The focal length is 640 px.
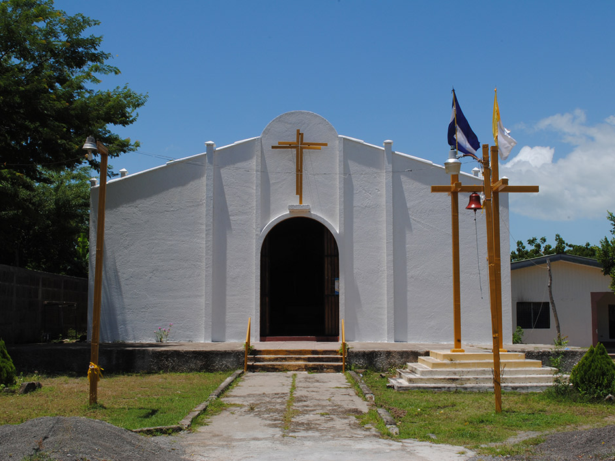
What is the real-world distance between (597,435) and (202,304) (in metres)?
11.4

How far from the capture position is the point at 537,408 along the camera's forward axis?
10010mm

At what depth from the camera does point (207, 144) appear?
17449 mm

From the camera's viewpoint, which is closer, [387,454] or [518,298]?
[387,454]

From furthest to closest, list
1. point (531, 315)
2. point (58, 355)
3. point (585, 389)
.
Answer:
point (531, 315)
point (58, 355)
point (585, 389)

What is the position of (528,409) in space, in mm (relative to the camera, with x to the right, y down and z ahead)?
(3409, 2775, 9875)

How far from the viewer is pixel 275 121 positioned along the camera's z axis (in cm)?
1780

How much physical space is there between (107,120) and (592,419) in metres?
13.4

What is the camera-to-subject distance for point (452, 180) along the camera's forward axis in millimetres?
12555

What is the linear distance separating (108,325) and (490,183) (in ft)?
37.1

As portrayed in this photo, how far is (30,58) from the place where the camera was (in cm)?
1551

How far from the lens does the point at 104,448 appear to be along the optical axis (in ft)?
21.6

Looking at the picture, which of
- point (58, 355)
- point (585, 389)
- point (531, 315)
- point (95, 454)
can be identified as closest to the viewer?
point (95, 454)

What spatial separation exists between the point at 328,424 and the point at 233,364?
20.1ft

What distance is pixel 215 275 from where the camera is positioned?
1703 cm

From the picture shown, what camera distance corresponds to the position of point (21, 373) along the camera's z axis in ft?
46.0

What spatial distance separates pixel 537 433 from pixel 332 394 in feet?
13.5

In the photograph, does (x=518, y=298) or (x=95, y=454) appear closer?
(x=95, y=454)

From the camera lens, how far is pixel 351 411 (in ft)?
32.9

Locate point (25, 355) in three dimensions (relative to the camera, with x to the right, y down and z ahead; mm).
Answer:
(-6645, 2942, 14905)

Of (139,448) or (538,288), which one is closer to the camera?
(139,448)

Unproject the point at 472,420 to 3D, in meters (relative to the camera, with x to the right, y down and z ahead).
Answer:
(2.35, 2.70, 9.09)

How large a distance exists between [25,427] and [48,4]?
13.1m
